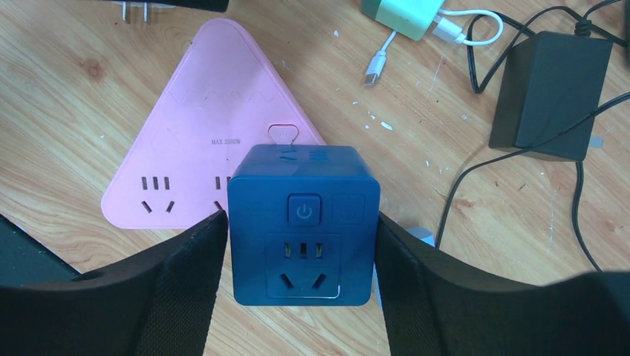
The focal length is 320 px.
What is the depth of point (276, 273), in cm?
13.0
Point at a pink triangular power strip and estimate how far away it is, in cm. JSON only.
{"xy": [200, 141], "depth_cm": 17.5}
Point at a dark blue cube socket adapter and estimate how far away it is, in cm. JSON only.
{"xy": [303, 222], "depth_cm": 12.3}
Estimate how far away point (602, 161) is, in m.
0.22
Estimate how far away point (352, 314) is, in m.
0.22
